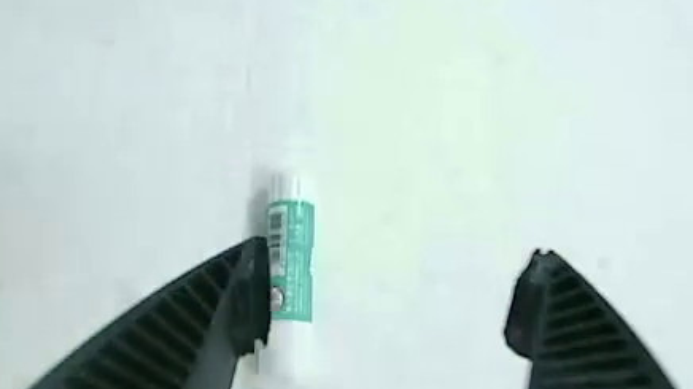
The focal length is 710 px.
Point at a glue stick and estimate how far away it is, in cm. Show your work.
Pixel: (293, 275)
Endpoints: (288, 378), (292, 175)
Size in pixels = √((292 − 288)² + (378 − 175)²) = 203 px
Actual size ≈ 8.6 cm
Distance from the camera = focal length × actual size ÷ size in pixels = 710 × 8.6 ÷ 203 = 30.1 cm
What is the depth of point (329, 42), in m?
0.362
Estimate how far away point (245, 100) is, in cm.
33.9
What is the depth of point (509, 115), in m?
0.374
